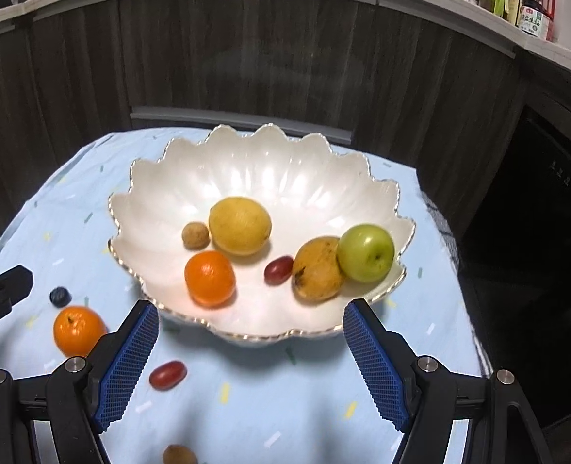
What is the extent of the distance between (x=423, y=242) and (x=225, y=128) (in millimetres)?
278

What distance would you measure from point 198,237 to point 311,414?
187 millimetres

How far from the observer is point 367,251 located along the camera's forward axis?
0.225 metres

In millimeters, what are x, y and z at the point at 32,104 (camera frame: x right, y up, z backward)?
(-781, 402, -624)

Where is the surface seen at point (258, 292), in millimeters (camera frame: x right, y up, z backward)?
(-23, -54, -261)

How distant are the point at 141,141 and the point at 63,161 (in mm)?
665

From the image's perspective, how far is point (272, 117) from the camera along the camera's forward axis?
2.178 ft

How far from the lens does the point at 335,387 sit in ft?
0.687

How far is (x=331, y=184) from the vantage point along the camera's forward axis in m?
0.350

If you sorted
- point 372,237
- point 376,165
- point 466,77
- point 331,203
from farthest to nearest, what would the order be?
point 466,77 > point 376,165 > point 331,203 > point 372,237

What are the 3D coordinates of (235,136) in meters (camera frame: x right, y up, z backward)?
(-0.061, 0.119, -0.356)

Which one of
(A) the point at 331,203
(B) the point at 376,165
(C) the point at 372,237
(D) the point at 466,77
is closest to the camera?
(C) the point at 372,237

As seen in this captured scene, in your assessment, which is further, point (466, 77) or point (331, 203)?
point (466, 77)

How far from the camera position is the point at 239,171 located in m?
0.363

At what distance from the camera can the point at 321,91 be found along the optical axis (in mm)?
607

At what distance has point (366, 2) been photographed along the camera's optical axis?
0.453 metres

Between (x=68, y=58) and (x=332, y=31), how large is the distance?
0.697m

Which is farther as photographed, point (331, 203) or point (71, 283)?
point (331, 203)

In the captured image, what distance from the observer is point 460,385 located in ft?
0.227

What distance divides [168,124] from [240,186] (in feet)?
1.514

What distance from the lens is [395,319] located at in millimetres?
258

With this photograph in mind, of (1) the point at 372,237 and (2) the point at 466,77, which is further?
(2) the point at 466,77

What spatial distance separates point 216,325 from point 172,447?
0.099 m
